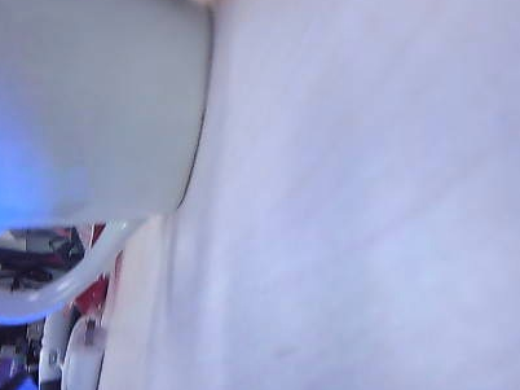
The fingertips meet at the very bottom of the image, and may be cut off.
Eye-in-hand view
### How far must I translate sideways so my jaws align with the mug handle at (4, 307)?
left by 10.1 centimeters

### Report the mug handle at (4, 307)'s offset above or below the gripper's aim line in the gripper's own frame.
down by 7.7 centimeters

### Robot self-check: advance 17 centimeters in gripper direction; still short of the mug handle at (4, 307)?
no

